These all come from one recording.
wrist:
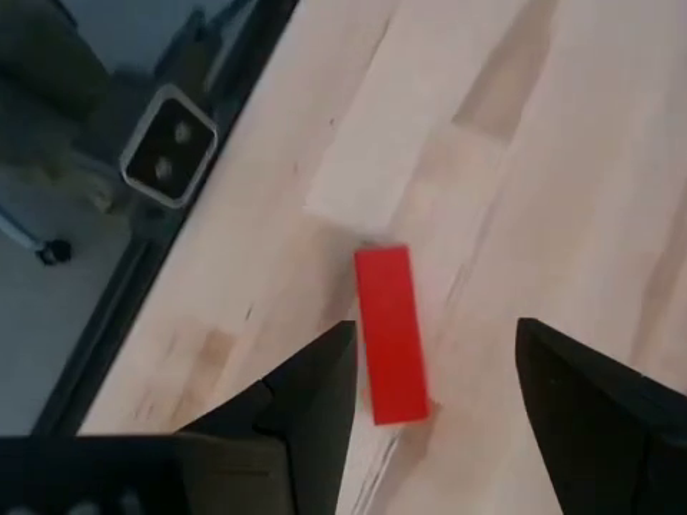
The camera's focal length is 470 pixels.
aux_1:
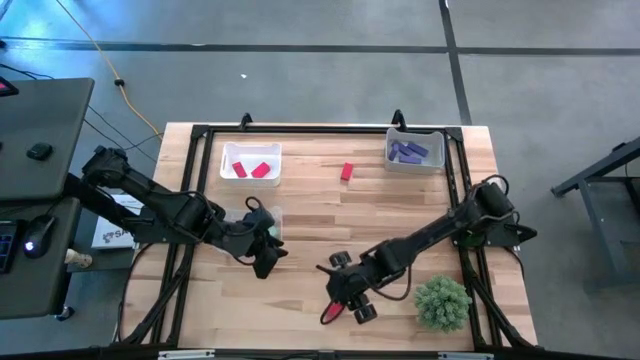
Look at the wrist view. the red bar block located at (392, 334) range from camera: 203 millimeters
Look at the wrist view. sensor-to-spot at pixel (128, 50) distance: 266 millimeters
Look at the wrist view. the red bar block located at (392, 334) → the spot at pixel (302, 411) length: 140 millimeters
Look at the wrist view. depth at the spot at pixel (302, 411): 67 millimeters
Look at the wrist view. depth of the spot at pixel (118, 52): 267 millimeters
